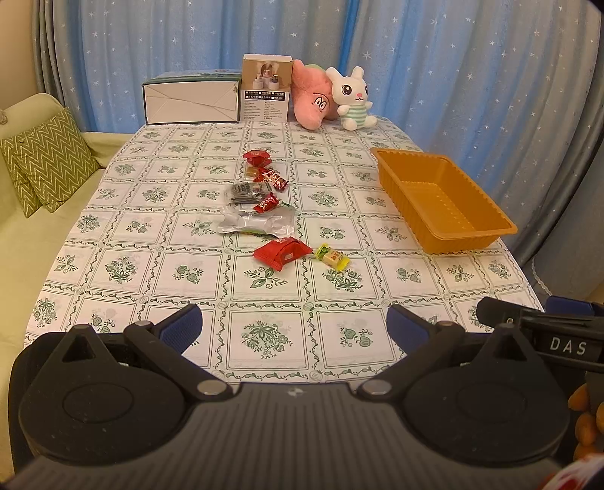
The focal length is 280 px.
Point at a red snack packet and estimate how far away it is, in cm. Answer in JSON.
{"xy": [275, 254], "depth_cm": 36.3}
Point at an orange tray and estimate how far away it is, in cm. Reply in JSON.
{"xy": [449, 215], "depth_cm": 51.7}
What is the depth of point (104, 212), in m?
0.41
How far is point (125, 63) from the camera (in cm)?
92.1
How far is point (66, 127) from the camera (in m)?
0.91
